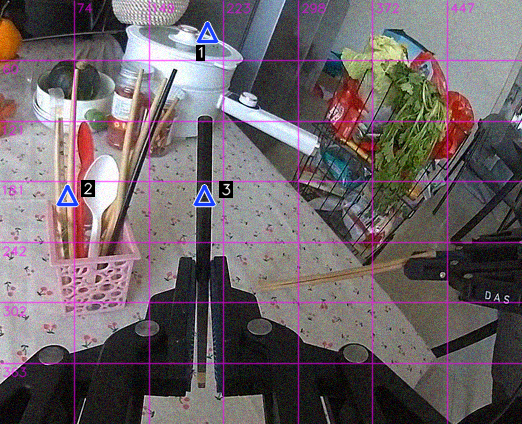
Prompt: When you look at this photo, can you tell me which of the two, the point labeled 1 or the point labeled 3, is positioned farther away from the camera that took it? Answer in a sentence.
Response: Between the point labeled 1 and the point labeled 3, the greater distance from the camera belongs to the point labeled 1.

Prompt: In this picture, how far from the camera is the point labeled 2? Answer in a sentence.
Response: Judging by eye, the point labeled 2 is 24.3 centimetres from the camera.

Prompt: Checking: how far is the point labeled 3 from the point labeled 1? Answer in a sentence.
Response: The estimated distance from the point labeled 1 to the point labeled 3 is 80.3 centimetres.

